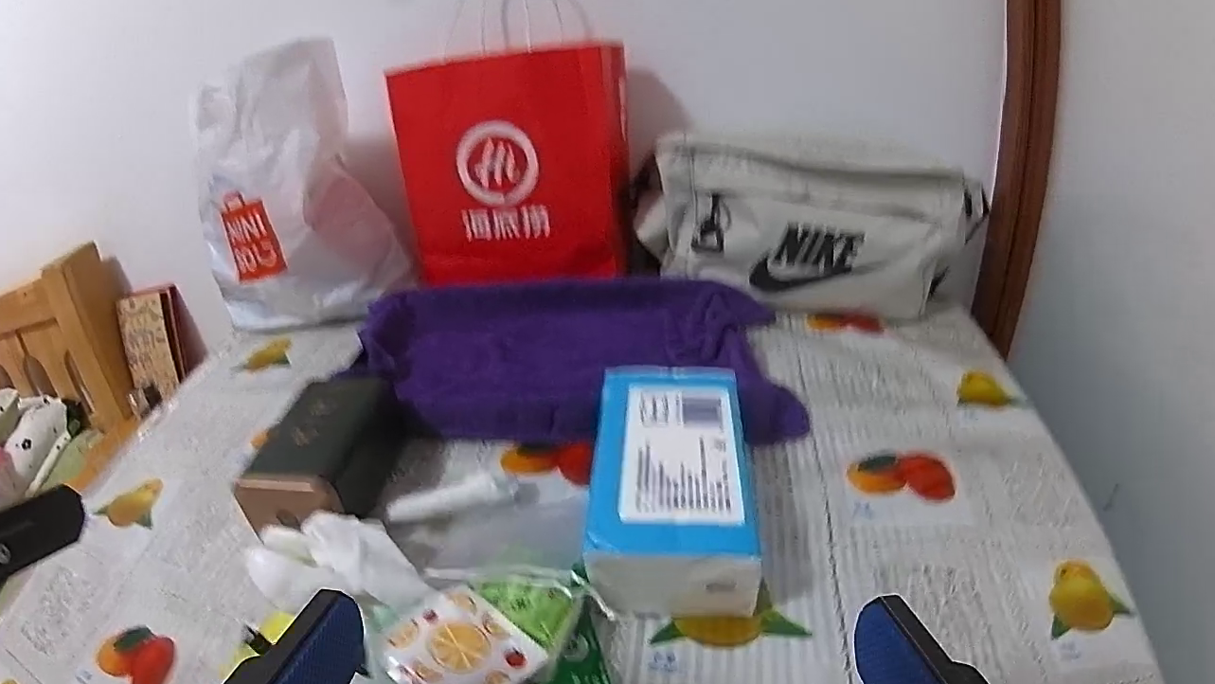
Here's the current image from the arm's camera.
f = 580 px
> For the part of the grey Nike bag @ (805, 231) to be deleted by the crop, which half of the frame should be trimmed off, left or right? Format: JSON
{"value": "right"}
> For a narrow frame that holds only half the photo, right or left, which half should go in so the dark tin box @ (324, 448) is included? Format: JSON
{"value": "left"}
> If the image were mistakenly rotated a full 360 degrees, which side of centre would the dark tin box @ (324, 448) land on, right or left? Format: JSON
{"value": "left"}
